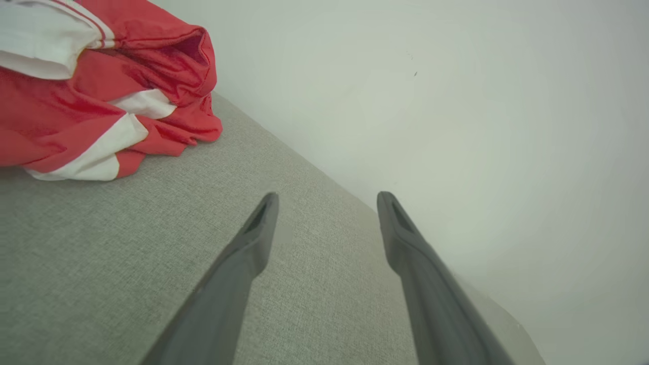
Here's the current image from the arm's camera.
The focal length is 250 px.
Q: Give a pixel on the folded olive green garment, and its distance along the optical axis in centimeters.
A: I can't spot any folded olive green garment.
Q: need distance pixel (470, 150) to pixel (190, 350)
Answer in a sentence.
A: It's about 65.8 centimetres.
